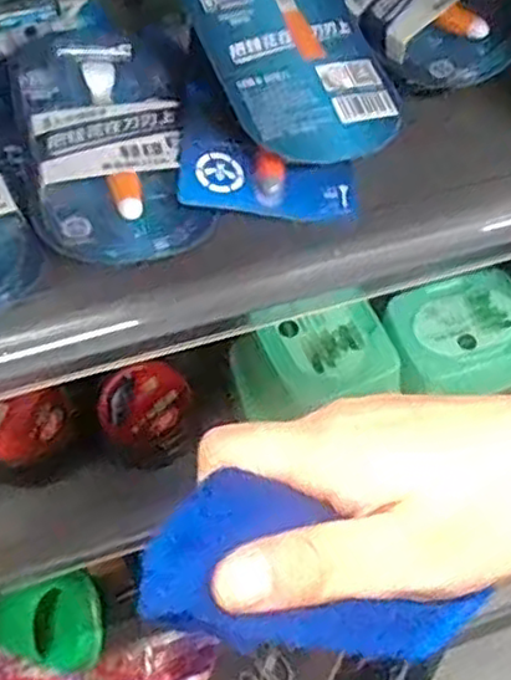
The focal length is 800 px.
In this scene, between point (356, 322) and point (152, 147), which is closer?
point (152, 147)

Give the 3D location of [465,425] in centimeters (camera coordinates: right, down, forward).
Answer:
(6.6, 2.7, 24.7)

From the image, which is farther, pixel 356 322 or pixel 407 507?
pixel 356 322

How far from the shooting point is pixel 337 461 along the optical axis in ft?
0.78

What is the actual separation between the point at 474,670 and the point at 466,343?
867 millimetres

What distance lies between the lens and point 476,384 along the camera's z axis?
2.264 ft

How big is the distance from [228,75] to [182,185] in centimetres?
6.5

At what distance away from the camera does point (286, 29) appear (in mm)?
447

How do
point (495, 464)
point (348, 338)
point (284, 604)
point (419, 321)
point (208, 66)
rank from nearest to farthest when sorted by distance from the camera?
point (284, 604) < point (495, 464) < point (208, 66) < point (348, 338) < point (419, 321)

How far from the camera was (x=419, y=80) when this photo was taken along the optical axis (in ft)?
1.51

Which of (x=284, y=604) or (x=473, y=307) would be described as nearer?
(x=284, y=604)

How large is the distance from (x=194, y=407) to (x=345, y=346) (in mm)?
159

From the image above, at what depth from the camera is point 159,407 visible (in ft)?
2.13

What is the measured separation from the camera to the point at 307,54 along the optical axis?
0.44 m

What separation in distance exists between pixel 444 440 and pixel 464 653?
1.21m

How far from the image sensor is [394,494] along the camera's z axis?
23.3 centimetres

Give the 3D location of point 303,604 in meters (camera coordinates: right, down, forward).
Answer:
(0.013, 0.072, 0.218)

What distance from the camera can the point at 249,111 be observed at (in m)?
0.42

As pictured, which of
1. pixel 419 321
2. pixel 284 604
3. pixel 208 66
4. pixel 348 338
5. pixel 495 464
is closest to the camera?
pixel 284 604

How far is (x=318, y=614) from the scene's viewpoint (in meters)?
0.22

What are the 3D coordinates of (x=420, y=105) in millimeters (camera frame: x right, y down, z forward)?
(98, -139, 461)

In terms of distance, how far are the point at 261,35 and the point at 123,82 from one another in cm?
9.1

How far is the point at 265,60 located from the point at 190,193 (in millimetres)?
87
